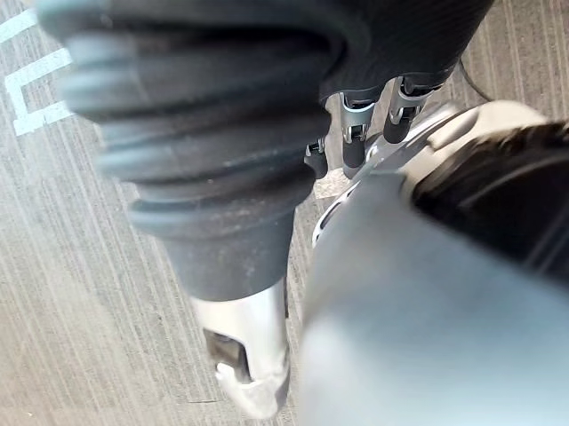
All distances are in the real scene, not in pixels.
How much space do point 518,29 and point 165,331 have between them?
3.349 ft

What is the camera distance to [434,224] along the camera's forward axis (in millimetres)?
78

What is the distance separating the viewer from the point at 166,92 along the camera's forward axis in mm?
44

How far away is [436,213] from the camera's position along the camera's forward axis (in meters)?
0.08

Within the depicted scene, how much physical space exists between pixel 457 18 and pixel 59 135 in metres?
0.90

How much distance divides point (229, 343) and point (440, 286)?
0.05 meters

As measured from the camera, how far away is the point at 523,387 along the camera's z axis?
6.5cm

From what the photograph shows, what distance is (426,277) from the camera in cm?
6.6

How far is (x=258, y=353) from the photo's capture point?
0.236 ft

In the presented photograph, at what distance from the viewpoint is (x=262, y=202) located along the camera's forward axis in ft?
0.18

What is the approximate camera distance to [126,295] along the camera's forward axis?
759 millimetres

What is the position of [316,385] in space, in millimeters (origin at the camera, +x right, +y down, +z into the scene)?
(13, 53, 89)

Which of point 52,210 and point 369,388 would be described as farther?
point 52,210

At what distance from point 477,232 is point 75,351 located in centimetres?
113.5

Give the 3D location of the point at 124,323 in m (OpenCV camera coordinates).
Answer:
(-0.446, 0.291, 0.783)

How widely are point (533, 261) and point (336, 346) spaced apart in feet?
0.16

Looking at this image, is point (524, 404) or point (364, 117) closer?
point (524, 404)

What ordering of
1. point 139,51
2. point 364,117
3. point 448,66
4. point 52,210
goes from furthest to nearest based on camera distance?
1. point 52,210
2. point 364,117
3. point 448,66
4. point 139,51

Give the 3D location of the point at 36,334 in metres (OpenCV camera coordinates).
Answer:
(-0.809, 0.371, 0.891)

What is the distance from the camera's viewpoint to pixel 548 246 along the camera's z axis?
61mm

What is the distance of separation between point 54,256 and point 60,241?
5.8 cm

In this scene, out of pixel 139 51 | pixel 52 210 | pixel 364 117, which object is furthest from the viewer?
pixel 52 210
